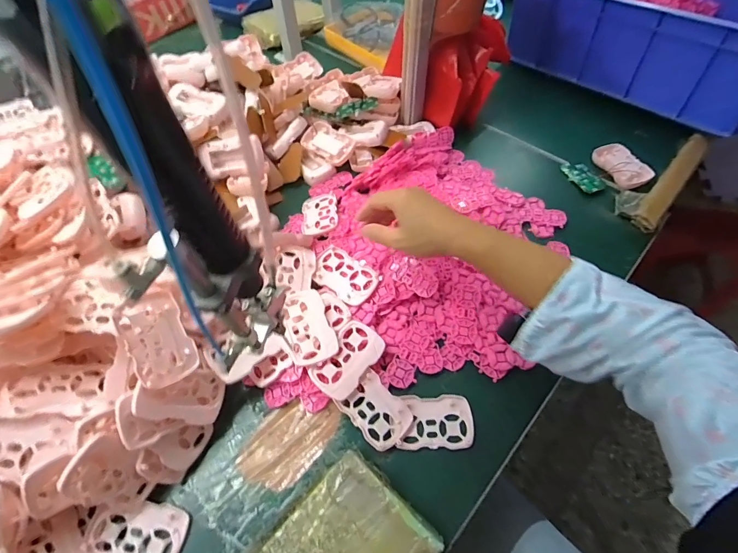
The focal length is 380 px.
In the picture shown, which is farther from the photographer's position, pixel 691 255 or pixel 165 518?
pixel 691 255

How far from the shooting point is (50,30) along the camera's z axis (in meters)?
0.107

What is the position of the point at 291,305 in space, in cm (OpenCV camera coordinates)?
(-9.2, 3.5, 45.4)

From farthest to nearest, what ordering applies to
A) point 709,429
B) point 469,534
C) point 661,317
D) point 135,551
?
point 469,534 > point 135,551 > point 661,317 > point 709,429

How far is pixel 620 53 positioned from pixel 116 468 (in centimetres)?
90.4

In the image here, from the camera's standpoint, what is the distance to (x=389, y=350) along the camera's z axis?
45.3 cm

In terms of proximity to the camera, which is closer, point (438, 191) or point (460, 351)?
point (460, 351)

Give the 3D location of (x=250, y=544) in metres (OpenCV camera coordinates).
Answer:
(-0.112, 0.253, 0.360)

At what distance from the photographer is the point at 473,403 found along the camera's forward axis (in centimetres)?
42.6

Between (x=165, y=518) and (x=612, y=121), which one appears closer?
(x=165, y=518)

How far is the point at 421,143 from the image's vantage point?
2.132 feet

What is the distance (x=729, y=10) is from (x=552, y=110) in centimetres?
30.4

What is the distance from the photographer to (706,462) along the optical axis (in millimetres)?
222

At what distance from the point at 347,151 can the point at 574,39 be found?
46.1 centimetres

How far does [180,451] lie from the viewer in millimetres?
387

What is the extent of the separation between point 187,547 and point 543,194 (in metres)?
0.675

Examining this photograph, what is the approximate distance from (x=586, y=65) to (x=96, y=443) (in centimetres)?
90.0

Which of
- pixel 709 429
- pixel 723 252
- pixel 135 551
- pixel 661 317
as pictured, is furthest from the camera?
pixel 723 252

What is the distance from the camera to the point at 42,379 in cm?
35.6

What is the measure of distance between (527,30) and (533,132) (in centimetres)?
19.1

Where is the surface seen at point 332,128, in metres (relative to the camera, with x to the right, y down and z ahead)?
(-0.063, -0.251, 0.645)

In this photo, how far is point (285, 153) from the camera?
63.5 centimetres

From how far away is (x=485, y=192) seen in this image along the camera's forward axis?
1.901ft
